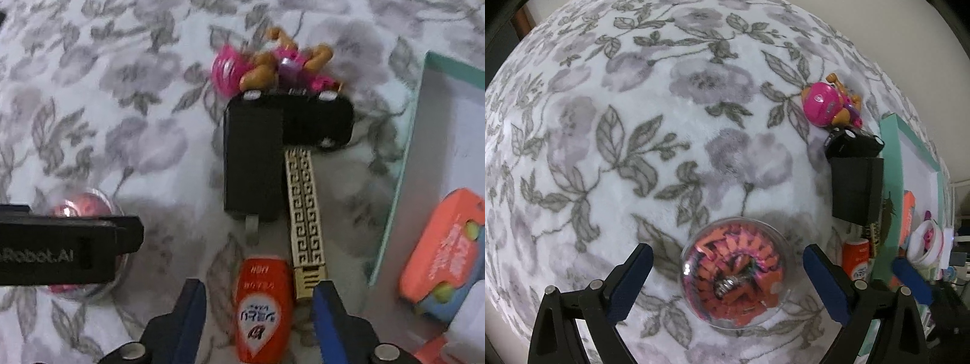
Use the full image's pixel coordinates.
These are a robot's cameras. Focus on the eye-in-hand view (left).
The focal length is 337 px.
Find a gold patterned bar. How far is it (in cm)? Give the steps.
Pixel: (308, 217)
Edge pixels: (288, 225), (321, 221)
Size in pixels = √((321 − 288)² + (225 − 221)²) = 33 px
Real size ≈ 1.6 cm
Distance from the camera = focal length × real size ÷ size in pixels = 337 × 1.6 ÷ 33 = 16.3 cm
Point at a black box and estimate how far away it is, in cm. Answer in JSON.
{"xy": [253, 160], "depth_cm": 15.6}
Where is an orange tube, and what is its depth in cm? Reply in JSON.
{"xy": [262, 320], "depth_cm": 14.6}
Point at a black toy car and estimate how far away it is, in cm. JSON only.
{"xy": [319, 121], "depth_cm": 18.4}
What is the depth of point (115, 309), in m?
0.17
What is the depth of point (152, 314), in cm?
17.0
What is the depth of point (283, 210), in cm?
18.2
